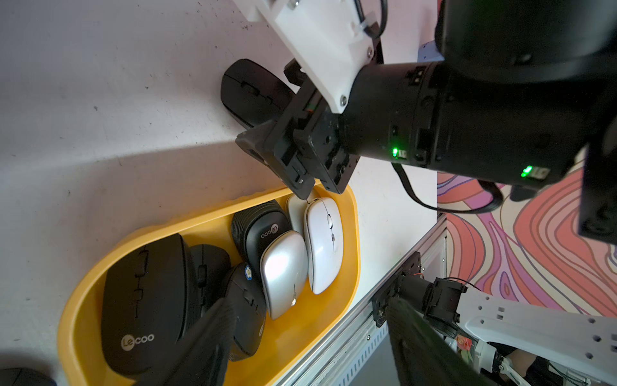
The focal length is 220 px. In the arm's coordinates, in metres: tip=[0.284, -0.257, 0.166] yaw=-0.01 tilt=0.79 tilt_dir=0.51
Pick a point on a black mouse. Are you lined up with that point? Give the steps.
Black mouse: at (241, 284)
Going straight down, the gripper lands at: (206, 233)
Offset right in the image ~ 0.015 m
Offset up in the image ~ -0.038 m
Image right, in the arm's axes = (cos(yaw), sin(yaw)) = (cos(-0.01), sin(-0.01)) = (1.000, -0.010)
Image up, in the arm's axes = (-sin(yaw), cos(yaw)) = (0.010, 1.000)
Move = offset right * image right + offset up * image up = 0.015 * (1.000, -0.010) + (-0.038) * (0.010, 1.000) = (0.015, -0.038) m
Target = tip + move = (0.284, -0.257) + (0.015, -0.038) = (0.299, -0.295) m
Distance to move = sqrt(0.015**2 + (-0.038)**2) = 0.041 m
Lined up (within 0.02 m)? 0.041 >= 0.02, so no
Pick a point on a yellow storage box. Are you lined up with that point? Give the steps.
Yellow storage box: at (292, 333)
Going straight down, the gripper lands at: (206, 233)
Offset right in the image ~ 0.073 m
Offset up in the image ~ -0.113 m
Image right, in the arm's axes = (cos(yaw), sin(yaw)) = (cos(-0.01), sin(-0.01)) = (1.000, -0.010)
Image up, in the arm's axes = (-sin(yaw), cos(yaw)) = (0.010, 1.000)
Move = offset right * image right + offset up * image up = 0.073 * (1.000, -0.010) + (-0.113) * (0.010, 1.000) = (0.072, -0.114) m
Target = tip + move = (0.284, -0.257) + (0.072, -0.114) = (0.356, -0.371) m
Distance to move = sqrt(0.072**2 + (-0.114)**2) = 0.135 m
Lined up (within 0.02 m)? 0.135 >= 0.02, so no
